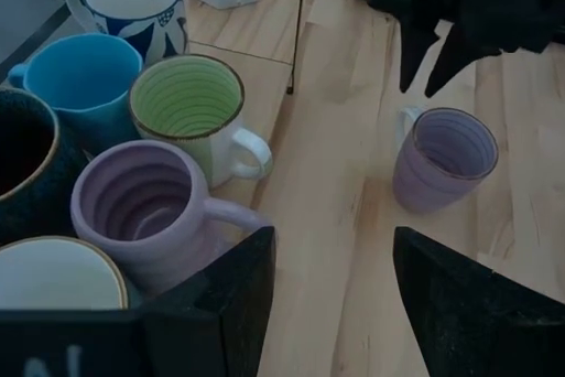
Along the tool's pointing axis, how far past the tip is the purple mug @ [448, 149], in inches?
11.4 inches

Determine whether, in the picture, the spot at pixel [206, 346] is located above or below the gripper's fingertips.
below

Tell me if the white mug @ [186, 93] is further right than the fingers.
no

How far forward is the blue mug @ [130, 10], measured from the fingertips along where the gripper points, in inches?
9.7 inches

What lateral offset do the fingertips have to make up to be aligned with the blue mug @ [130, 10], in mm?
left 167 millimetres

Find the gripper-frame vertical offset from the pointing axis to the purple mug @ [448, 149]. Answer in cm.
down 4.4 centimetres

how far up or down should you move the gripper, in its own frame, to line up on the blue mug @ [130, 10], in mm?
up 93 millimetres

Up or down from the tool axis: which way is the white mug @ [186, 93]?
up

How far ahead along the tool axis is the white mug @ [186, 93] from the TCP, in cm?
21.5 centimetres

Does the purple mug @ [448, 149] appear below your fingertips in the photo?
no

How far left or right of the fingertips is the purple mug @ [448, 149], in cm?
right 14.6 centimetres

